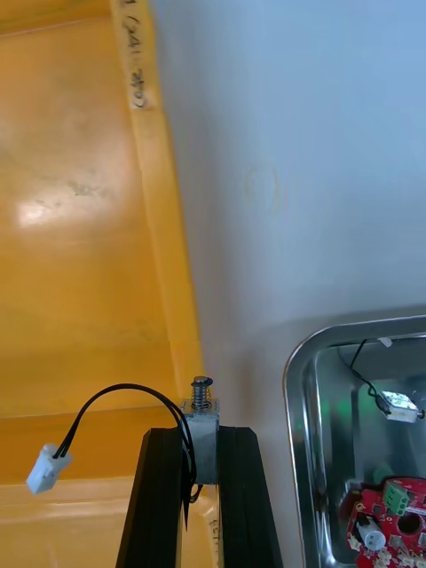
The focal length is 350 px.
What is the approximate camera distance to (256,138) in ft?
0.73

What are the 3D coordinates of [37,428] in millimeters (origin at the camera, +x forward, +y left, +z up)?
(269, 130, -119)

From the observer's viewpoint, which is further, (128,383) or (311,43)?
(128,383)

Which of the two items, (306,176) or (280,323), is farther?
(280,323)

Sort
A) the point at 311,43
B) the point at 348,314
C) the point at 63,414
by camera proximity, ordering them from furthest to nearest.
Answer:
the point at 63,414 → the point at 348,314 → the point at 311,43

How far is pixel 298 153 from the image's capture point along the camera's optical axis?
22.4cm

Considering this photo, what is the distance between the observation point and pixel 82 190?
236 millimetres

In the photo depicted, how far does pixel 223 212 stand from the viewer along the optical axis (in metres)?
0.23

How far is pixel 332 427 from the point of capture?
0.26m

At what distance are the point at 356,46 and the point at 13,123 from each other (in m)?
0.22

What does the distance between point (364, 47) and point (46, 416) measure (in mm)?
343

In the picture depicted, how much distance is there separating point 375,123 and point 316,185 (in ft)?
0.17

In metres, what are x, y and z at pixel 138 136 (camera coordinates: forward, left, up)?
(0.160, 0.031, 0.064)

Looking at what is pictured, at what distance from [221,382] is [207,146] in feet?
0.56

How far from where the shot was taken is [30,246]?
247 millimetres

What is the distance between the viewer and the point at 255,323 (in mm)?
251

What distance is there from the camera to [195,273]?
246mm

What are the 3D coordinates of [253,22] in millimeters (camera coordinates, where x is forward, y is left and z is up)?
(209, -30, 153)

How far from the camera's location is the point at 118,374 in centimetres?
26.6

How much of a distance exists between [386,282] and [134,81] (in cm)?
20.0

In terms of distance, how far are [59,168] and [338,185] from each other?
186 millimetres

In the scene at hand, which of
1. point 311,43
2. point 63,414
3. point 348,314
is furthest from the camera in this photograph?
point 63,414

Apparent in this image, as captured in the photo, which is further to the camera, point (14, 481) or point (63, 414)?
point (63, 414)
